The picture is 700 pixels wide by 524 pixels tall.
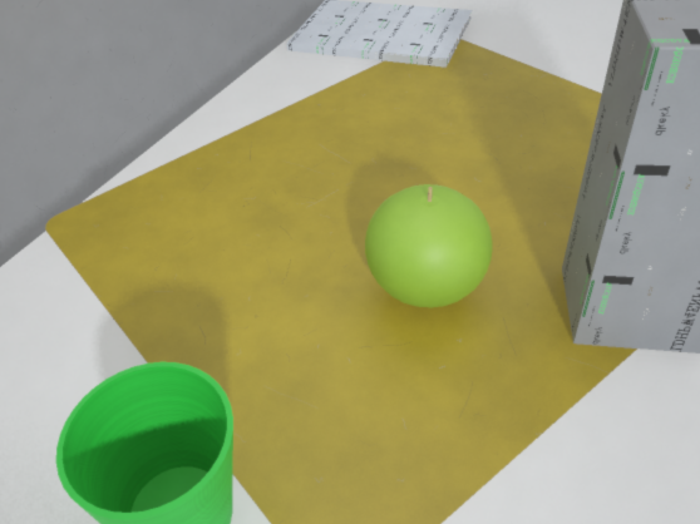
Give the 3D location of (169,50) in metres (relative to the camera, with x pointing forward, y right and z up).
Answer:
(0.973, -0.267, 0.314)

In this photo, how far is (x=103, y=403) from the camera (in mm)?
340

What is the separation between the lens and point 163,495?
375 mm

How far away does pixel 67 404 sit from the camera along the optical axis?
0.426 metres

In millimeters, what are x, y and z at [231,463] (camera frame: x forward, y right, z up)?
(329, -58, -97)

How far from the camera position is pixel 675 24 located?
1.063 feet

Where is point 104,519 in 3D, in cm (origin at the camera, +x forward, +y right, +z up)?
(29.1, -10.6, -11.2)

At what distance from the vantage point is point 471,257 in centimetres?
43.0

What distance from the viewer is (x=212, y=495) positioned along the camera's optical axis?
31.2cm

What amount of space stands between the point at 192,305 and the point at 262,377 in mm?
87

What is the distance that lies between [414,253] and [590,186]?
112mm

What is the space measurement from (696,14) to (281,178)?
1.139ft

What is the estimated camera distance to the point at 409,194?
0.445m

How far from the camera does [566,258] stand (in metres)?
0.482

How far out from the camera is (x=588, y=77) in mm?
696
